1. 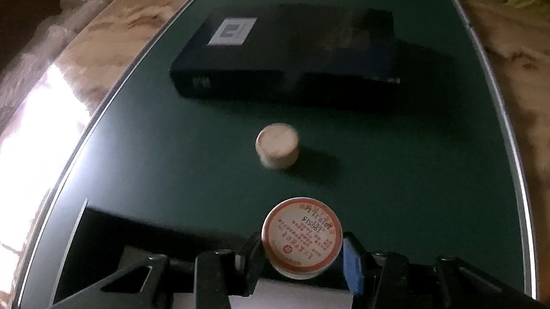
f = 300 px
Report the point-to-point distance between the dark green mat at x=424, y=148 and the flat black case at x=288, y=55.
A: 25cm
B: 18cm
B
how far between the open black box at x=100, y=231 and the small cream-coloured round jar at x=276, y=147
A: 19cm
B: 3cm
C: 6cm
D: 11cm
A
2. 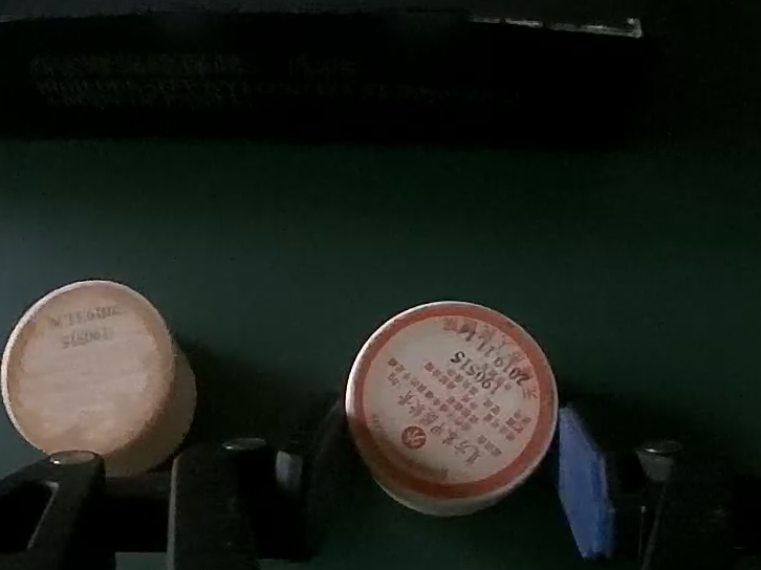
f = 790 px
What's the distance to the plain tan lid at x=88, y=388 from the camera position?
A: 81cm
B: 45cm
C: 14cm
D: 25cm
C
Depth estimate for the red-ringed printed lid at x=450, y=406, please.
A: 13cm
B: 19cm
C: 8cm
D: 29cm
A
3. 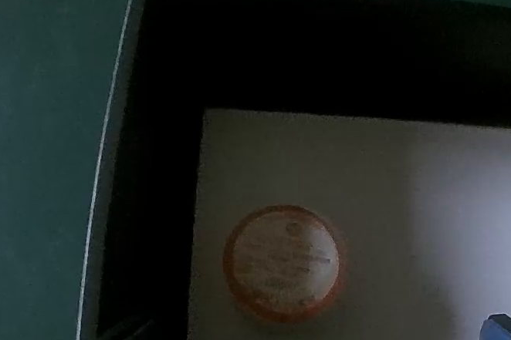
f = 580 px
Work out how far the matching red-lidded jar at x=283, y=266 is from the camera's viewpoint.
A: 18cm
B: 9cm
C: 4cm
A
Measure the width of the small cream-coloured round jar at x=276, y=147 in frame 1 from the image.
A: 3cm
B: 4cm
B
